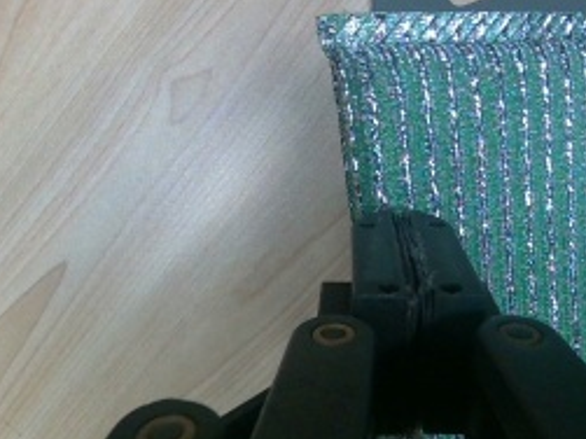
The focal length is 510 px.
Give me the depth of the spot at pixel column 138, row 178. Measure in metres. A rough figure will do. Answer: Approximately 0.18 m
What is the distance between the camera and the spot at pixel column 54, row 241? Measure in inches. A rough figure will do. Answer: Approximately 7 in
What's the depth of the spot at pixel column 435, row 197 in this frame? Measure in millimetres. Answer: Approximately 119 mm
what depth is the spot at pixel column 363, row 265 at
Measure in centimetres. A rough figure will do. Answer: Approximately 9 cm
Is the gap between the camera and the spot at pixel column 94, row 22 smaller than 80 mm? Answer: Nope
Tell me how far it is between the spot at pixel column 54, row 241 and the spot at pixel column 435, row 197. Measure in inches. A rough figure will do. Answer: Approximately 5 in
